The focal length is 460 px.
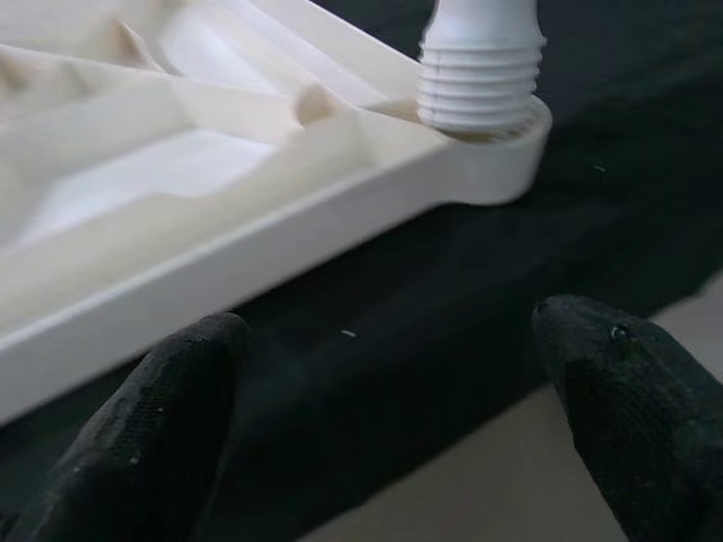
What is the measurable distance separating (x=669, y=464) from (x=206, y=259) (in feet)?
0.494

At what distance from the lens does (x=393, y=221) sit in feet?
0.675

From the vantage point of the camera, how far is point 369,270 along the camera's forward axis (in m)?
0.194

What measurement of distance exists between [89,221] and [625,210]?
223mm

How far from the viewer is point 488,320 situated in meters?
0.187

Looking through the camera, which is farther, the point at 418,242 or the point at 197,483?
the point at 418,242

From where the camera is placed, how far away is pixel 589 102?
0.832 ft

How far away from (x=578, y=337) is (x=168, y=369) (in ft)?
0.229

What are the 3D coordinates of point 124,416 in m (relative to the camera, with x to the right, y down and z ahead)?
(-0.034, 0.020, 0.064)

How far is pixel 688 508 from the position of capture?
0.196 feet

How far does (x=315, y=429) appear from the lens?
170 millimetres

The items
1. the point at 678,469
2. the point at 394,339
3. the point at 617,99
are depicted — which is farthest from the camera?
the point at 617,99

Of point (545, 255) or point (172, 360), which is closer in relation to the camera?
point (172, 360)

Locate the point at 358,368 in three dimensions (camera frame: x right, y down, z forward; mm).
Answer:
(-3, 37, 171)

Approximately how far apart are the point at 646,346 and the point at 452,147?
0.141 meters

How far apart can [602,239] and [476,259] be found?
5.7cm

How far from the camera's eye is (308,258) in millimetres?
195

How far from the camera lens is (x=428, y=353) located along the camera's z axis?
0.181 meters

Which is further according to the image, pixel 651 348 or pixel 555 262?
pixel 555 262

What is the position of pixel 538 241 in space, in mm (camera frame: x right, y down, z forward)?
(72, -12, 195)

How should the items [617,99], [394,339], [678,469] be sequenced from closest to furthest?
[678,469], [394,339], [617,99]

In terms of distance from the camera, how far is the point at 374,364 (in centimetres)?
17.3

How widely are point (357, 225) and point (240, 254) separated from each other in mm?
50
